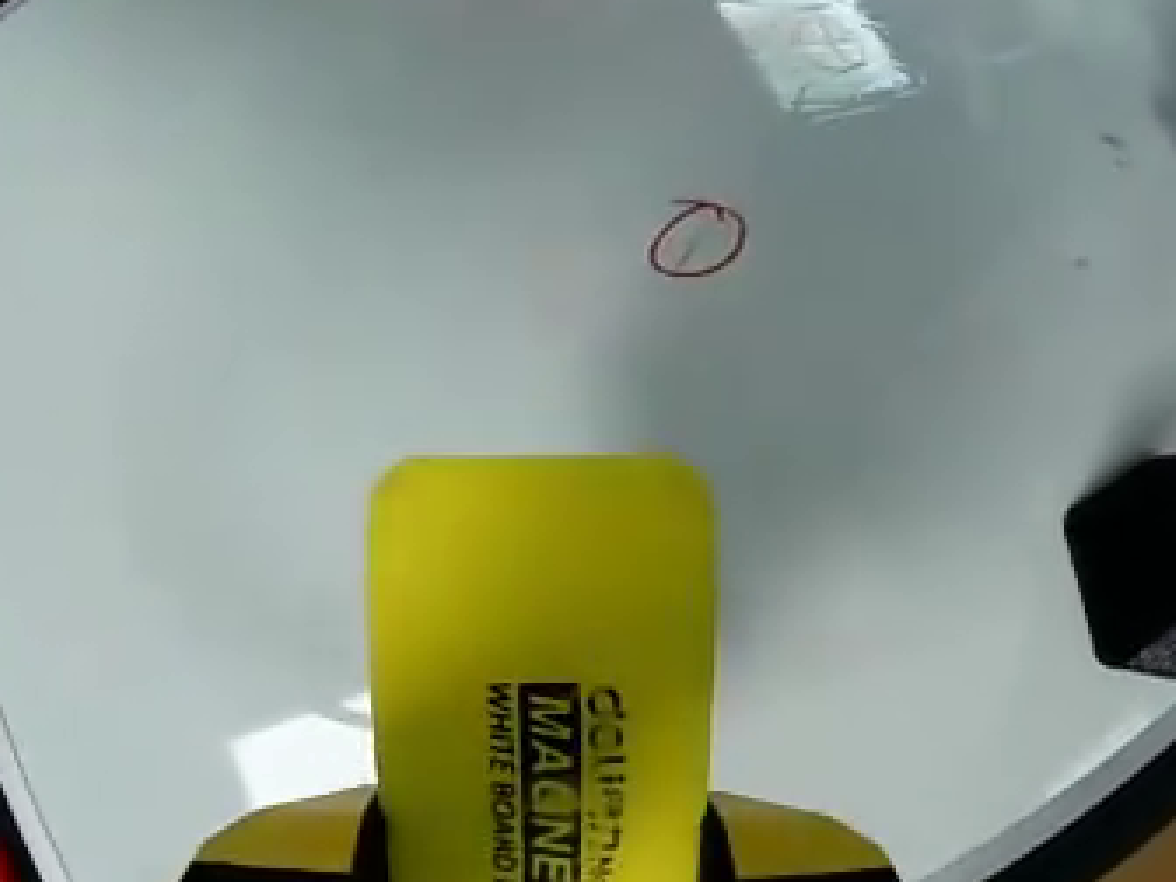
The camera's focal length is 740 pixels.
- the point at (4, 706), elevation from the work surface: 0 mm
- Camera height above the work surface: 246 mm
